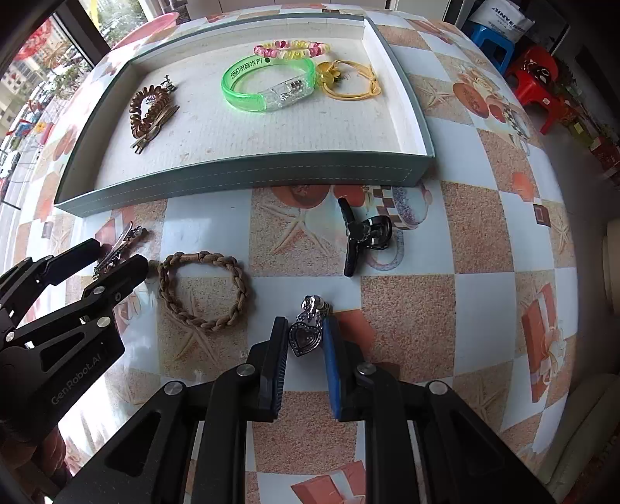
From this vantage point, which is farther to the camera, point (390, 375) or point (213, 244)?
point (213, 244)

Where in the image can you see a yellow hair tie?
(349, 80)

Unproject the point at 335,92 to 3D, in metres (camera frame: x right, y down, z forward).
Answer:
(0.025, -0.135, 0.150)

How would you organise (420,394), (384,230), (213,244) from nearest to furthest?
1. (420,394)
2. (384,230)
3. (213,244)

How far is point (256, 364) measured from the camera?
81mm

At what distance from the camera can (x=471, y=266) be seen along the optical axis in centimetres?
13.0

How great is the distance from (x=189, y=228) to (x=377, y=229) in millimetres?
114

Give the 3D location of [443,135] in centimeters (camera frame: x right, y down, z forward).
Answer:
(11.3, -10.4, 14.7)

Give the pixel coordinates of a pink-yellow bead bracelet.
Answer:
(291, 49)

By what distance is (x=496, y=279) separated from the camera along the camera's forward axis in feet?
0.416

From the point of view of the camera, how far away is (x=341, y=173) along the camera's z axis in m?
0.126

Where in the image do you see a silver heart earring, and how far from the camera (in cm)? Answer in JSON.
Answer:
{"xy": [306, 333], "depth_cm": 12.4}

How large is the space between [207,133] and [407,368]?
8.21 inches

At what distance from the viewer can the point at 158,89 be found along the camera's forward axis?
0.490 feet

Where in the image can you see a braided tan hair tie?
(204, 289)

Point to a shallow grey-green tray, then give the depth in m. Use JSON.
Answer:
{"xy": [248, 176], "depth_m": 0.127}

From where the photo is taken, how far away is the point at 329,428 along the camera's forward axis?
11.7 centimetres

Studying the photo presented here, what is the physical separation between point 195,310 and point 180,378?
0.047m

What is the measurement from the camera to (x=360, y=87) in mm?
152

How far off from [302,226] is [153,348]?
4.97 inches

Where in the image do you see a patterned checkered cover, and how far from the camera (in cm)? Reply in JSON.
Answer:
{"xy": [465, 233], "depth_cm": 13.4}

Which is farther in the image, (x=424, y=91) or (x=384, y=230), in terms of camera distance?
(x=424, y=91)

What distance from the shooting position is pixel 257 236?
13.8 cm
